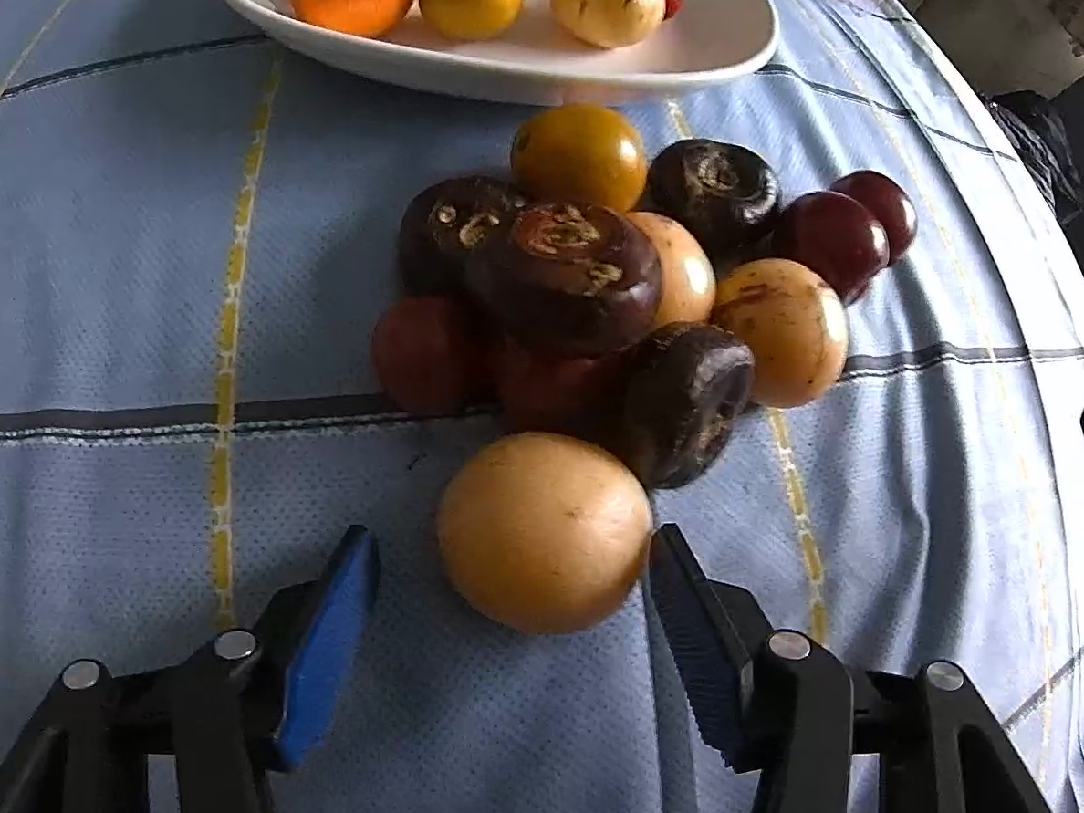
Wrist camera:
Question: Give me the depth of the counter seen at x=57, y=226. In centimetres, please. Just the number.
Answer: 13.6

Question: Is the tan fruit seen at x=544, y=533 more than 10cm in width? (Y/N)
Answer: N

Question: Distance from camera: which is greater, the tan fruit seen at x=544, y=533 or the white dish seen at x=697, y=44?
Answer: white dish

